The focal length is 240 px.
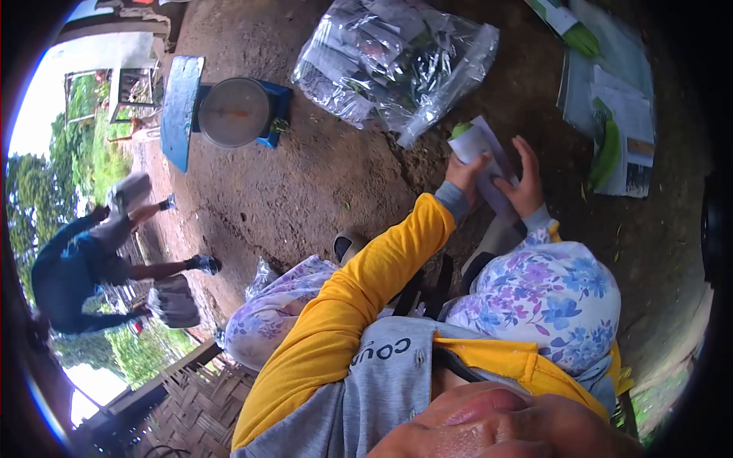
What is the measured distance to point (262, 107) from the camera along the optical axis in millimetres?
543

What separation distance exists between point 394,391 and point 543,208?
37.8 cm

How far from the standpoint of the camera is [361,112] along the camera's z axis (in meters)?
0.404

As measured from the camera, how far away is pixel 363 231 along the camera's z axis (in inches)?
25.97

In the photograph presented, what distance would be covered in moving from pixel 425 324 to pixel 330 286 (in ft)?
0.496

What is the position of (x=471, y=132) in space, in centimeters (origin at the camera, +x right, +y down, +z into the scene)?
(18.7, -16.8, 34.8)

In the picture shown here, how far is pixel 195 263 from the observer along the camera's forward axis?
3.477ft

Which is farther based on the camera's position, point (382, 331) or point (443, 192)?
point (443, 192)

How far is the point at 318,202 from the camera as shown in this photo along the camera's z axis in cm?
67.6

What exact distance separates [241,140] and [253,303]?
0.458 metres

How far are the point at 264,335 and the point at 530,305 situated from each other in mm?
377

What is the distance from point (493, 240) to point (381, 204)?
291 mm

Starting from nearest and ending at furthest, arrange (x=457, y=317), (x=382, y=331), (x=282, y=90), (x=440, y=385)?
(x=440, y=385) → (x=382, y=331) → (x=457, y=317) → (x=282, y=90)

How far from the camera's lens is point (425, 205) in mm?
367

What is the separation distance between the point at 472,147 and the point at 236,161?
30.39 inches

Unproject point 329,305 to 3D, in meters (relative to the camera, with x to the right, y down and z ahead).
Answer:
(-0.043, 0.097, 0.289)

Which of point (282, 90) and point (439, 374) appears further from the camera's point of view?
point (282, 90)

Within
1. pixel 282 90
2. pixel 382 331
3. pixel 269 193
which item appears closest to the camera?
pixel 382 331

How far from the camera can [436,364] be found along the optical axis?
0.642ft

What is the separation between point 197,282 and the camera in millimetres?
1569

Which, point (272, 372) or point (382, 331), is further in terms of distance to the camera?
point (382, 331)

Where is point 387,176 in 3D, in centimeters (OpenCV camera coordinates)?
(6.0, -13.3, 56.2)

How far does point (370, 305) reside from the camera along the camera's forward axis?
0.326 m
